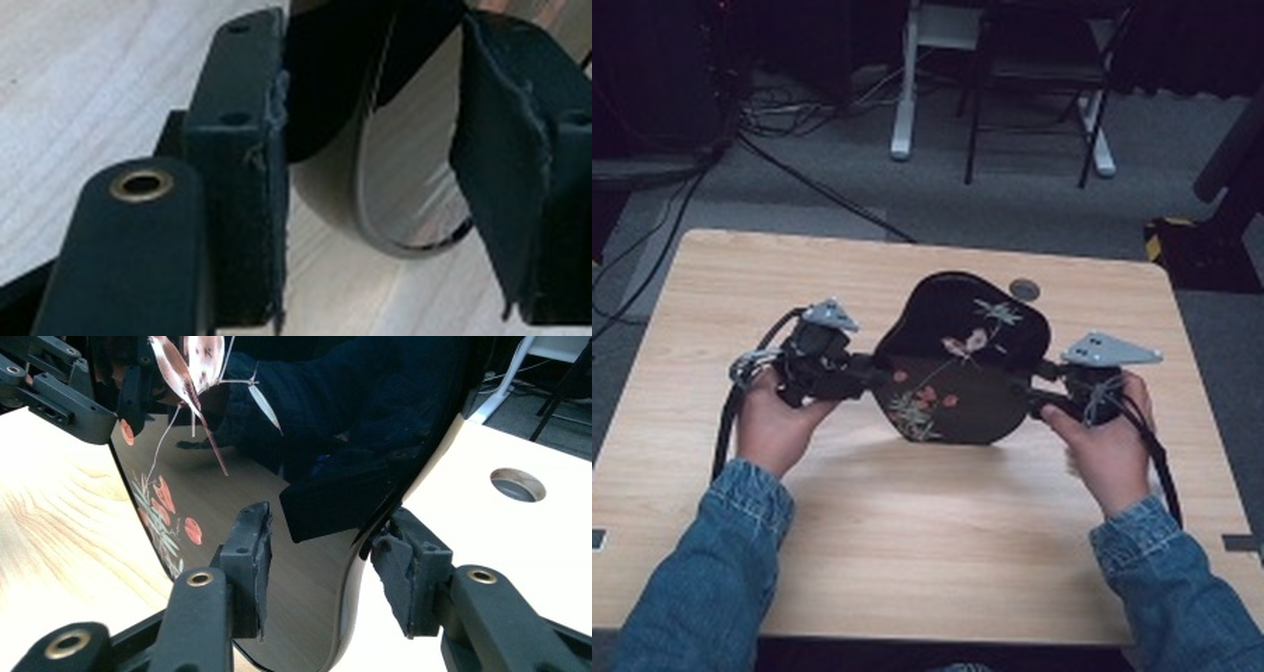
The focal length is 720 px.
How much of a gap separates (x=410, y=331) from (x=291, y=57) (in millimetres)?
118

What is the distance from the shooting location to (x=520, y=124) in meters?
0.083

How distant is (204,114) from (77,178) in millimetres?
129

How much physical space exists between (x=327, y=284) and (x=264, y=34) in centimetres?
11.1

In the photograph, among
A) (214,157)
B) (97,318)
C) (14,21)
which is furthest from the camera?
(14,21)

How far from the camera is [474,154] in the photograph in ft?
0.328

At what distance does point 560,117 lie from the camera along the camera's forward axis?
78 millimetres

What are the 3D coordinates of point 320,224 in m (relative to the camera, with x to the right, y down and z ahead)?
(0.007, 0.016, 0.207)

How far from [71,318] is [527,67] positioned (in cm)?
6.1

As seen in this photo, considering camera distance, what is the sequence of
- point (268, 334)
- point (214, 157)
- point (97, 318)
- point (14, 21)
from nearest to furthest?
point (97, 318) < point (214, 157) < point (268, 334) < point (14, 21)

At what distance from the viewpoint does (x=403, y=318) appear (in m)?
0.199

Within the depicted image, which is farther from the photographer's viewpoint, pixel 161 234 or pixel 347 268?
pixel 347 268

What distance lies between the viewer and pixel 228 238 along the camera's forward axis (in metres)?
0.084

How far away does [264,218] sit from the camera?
83 millimetres

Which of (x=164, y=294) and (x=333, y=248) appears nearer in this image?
(x=164, y=294)

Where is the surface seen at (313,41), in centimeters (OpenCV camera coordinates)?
(0.3, -1.7, 9.8)

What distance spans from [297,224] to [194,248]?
0.453 feet

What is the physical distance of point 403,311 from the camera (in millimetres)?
200

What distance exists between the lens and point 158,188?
7.6cm

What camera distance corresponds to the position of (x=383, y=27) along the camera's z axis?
95 mm

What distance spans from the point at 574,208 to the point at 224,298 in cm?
4.1

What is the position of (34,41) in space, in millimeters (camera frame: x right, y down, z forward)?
(-78, -38, 217)

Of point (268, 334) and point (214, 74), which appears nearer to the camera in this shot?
point (214, 74)
